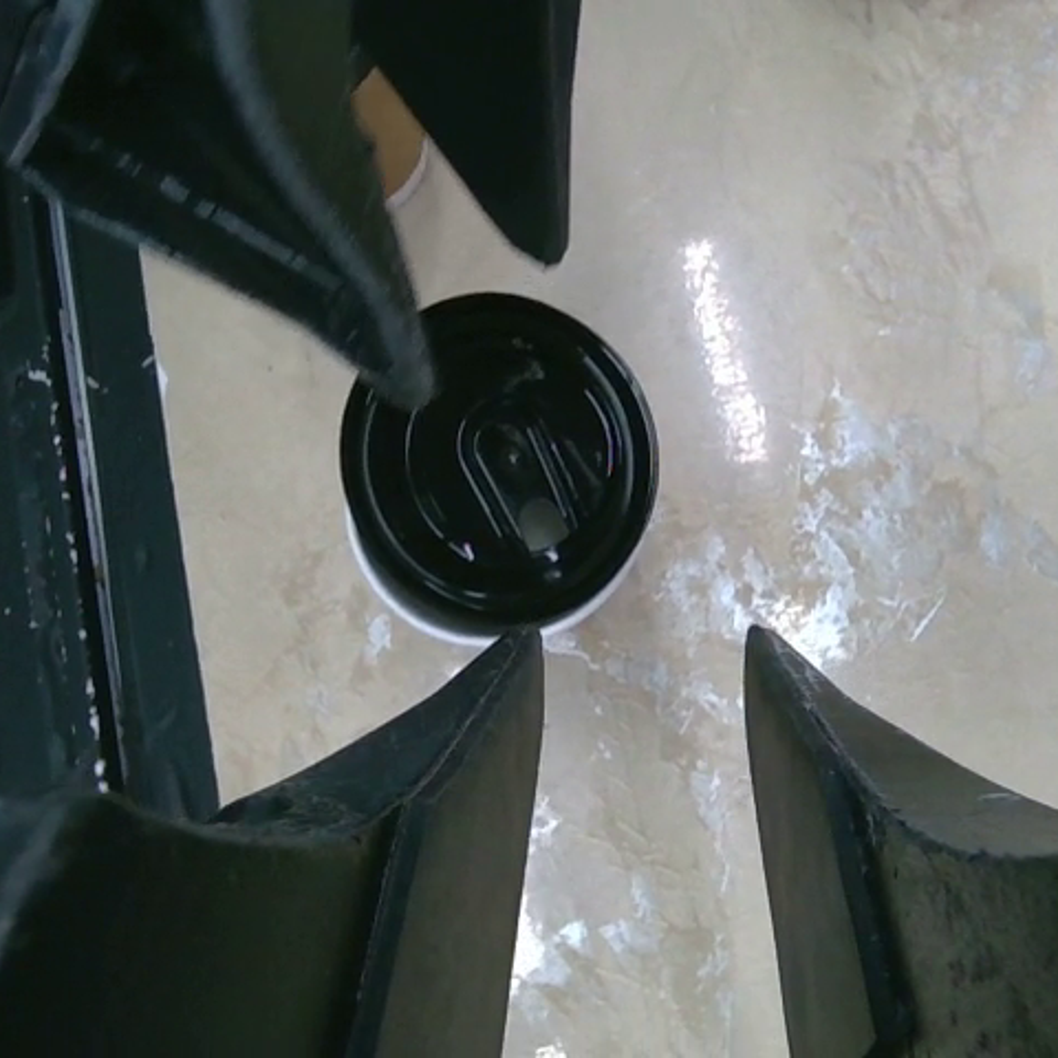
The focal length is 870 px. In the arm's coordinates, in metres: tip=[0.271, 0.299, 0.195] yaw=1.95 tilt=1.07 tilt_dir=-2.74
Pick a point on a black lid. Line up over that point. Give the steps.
Black lid: at (503, 497)
Going straight down, the gripper lands at: (661, 680)
Error right in the image ≈ -0.041 m
Error up in the image ≈ 0.046 m
Image right, in the arm's axes = (cos(yaw), sin(yaw)) = (cos(1.95), sin(1.95)) = (-0.370, 0.929)
Image up, in the arm's axes = (-sin(yaw), cos(yaw)) = (-0.929, -0.370)
Move = error right × image right + error up × image up = -0.041 × (-0.370, 0.929) + 0.046 × (-0.929, -0.370) = (-0.028, -0.055) m
Goal = tip + move = (0.271, 0.299) + (-0.028, -0.055) = (0.243, 0.244) m
Distance to move = √((-0.028)² + (-0.055)²) = 0.062 m
Lined up before the move (within 0.02 m)? 0.062 ≥ 0.02, so no
